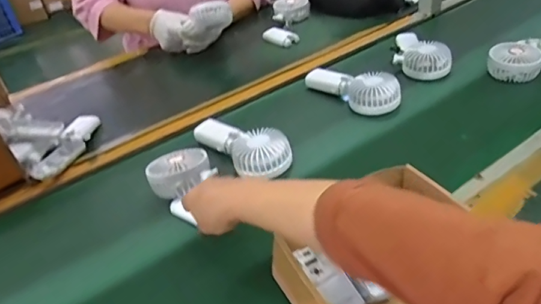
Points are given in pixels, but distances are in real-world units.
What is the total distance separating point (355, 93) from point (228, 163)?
0.804 feet

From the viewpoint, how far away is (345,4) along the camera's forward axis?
3.351 ft

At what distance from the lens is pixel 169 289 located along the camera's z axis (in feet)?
2.247

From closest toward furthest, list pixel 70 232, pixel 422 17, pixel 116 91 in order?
1. pixel 70 232
2. pixel 422 17
3. pixel 116 91

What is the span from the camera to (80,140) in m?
0.775

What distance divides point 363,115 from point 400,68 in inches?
5.76

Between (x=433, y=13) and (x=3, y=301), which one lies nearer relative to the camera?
(x=3, y=301)

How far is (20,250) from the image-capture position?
646 millimetres

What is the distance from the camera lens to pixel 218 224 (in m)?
0.462

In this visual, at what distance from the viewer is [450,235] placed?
28.2 cm

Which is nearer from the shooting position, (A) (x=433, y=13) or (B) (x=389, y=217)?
(B) (x=389, y=217)

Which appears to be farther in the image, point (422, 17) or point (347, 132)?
point (422, 17)

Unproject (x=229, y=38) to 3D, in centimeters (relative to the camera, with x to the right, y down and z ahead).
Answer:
(-9.7, -27.1, 106.3)

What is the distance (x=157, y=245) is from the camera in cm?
69.8

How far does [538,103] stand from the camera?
86.8 cm

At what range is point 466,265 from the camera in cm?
26.8

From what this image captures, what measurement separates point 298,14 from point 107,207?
667mm

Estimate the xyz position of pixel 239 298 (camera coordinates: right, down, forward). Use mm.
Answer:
(-46, 224, 692)

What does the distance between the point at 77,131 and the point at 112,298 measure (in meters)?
0.295

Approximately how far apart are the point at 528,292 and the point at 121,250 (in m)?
0.580

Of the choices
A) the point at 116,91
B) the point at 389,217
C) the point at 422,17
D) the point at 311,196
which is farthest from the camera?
the point at 116,91

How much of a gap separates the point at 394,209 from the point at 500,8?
1043 millimetres

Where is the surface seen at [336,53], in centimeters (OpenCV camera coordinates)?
(13.9, -20.6, 92.2)
